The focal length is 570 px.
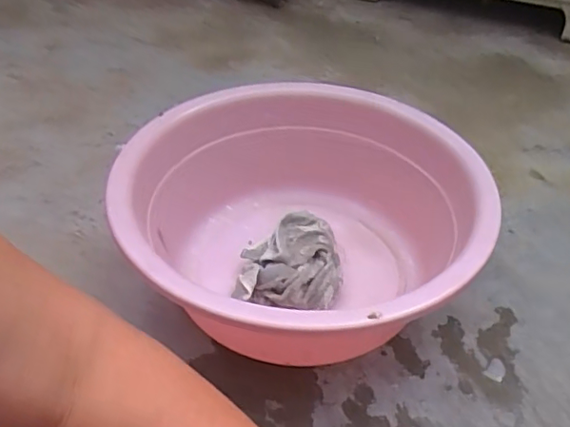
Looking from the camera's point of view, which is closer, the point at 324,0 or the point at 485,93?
the point at 485,93

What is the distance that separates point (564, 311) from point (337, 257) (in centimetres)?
30.7

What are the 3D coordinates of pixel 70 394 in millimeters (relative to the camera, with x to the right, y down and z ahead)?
(-96, 81, 259)

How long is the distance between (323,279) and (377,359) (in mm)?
117

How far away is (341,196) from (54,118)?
0.526m

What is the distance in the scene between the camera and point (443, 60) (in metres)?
1.233

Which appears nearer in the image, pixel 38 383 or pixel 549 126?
pixel 38 383

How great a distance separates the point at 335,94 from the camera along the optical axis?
81.2 cm

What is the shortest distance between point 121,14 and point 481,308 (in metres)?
1.011

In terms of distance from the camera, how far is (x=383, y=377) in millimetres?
657

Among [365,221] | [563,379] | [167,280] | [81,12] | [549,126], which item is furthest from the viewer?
[81,12]

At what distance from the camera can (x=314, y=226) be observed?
2.448 ft

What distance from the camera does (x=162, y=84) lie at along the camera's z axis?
3.565 ft

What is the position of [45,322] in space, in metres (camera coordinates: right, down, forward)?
(-0.104, 0.048, 0.251)

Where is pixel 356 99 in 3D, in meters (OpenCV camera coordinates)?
(0.102, -0.162, 0.802)

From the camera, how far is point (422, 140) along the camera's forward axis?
75.4cm

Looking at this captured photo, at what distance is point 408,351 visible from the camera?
0.682 metres

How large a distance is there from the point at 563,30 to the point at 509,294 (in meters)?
0.915

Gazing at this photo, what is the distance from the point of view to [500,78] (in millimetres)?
1202

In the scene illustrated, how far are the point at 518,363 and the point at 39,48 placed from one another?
1.077 m

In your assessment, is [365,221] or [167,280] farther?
[365,221]

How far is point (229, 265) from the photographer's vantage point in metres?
0.802

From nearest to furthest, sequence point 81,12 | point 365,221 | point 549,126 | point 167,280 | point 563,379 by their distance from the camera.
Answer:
point 167,280 < point 563,379 < point 365,221 < point 549,126 < point 81,12
